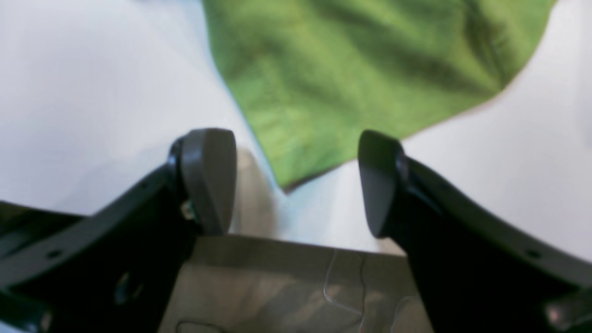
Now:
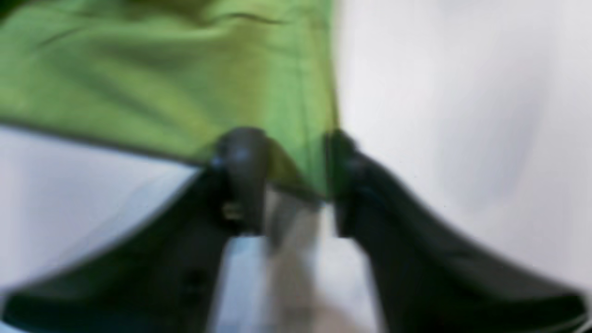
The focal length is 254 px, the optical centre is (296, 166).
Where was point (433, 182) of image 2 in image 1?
[562, 110]
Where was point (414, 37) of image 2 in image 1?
out of view
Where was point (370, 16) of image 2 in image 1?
out of view
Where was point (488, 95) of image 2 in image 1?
out of view
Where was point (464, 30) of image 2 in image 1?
out of view
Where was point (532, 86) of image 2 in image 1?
out of view
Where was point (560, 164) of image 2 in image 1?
out of view
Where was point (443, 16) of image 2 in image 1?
out of view
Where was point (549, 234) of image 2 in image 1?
out of view
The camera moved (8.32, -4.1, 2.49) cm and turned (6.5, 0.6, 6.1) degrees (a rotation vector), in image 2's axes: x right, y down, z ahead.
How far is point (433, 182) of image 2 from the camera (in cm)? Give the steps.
Same point in image 1: (562, 110)
Lens distortion: small
Corrected for the turn = (562, 110) rotated by (-6.5, -0.6, -6.1) degrees = (545, 113)
Shift in x = 545 − 433 = 112 px
Pixels from centre = 545 − 296 = 249 px
Depth = (focal length × move right − pixels from centre × move ahead) / shift = (254 × 8.32 − 249 × 2.49) / 112 = (2113.28 − 620.01) / 112 = 1493.27 / 112 = 13.3 cm
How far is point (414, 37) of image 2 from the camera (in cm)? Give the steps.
Same point in image 1: out of view, so can't triangulate
Depth ≈ 12.4 cm
